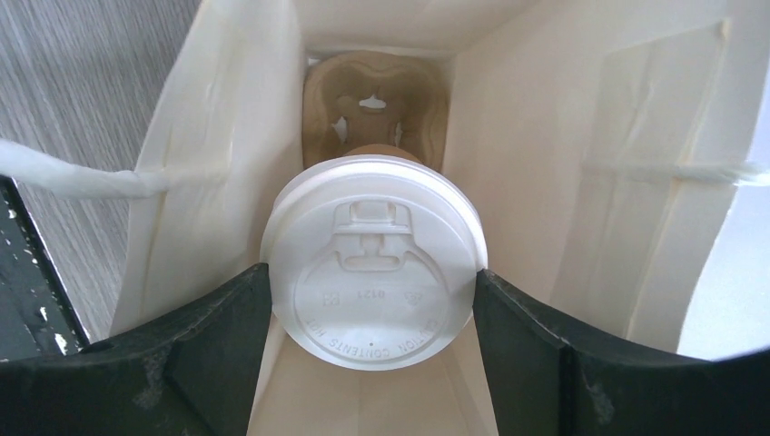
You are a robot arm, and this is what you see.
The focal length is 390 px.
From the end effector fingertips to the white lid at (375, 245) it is 1.7 centimeters.
